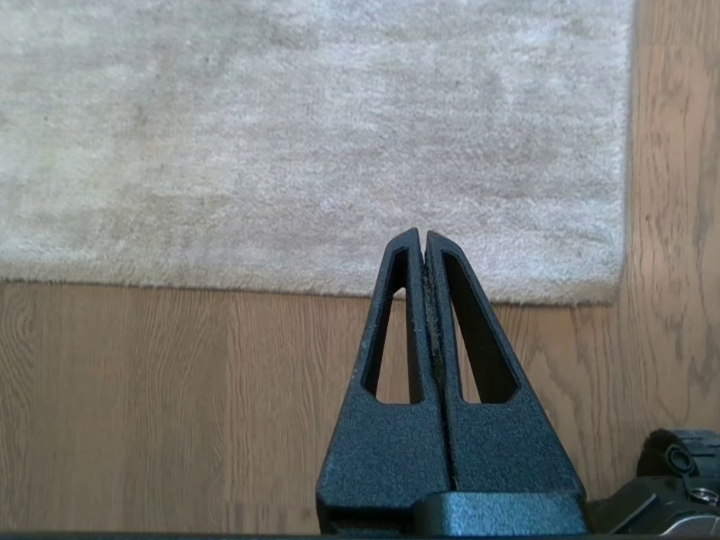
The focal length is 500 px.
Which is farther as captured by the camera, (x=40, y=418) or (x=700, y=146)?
(x=40, y=418)

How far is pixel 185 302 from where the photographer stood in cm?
65.4

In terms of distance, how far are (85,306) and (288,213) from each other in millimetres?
296

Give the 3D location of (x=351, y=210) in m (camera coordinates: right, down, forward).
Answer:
(-0.010, -0.073, 0.630)

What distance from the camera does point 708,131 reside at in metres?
0.604

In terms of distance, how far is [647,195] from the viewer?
61.0 cm

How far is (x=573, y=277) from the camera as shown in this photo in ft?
1.945

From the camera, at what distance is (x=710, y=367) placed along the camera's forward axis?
0.603m

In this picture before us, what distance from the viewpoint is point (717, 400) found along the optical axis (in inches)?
23.67

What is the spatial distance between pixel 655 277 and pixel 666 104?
216mm

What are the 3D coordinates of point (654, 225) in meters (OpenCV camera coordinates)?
(0.366, -0.055, 0.609)

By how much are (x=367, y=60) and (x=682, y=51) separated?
1.286ft

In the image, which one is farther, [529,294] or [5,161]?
[5,161]

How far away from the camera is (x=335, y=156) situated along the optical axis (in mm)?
631

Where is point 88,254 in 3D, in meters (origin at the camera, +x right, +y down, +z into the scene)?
(-0.349, -0.020, 0.658)

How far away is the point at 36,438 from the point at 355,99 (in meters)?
0.610

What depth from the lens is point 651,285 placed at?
60.9cm

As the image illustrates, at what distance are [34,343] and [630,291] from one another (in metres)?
0.774

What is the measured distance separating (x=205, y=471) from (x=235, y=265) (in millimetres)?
270

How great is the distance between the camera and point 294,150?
0.635 m
